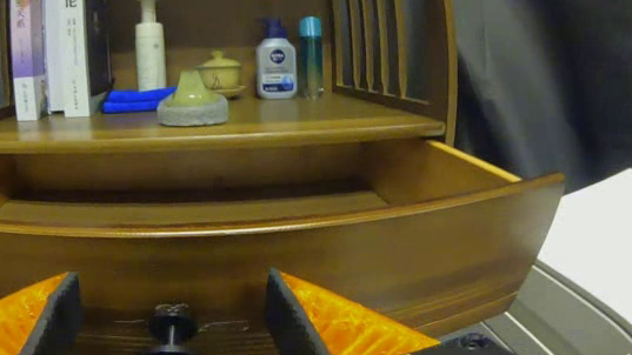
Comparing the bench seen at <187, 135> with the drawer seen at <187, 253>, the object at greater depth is the bench.
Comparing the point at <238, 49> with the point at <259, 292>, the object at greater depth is the point at <238, 49>.
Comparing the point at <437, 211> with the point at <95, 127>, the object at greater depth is the point at <95, 127>.
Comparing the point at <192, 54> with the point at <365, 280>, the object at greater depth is the point at <192, 54>.
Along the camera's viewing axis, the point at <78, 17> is 37.4 cm out.
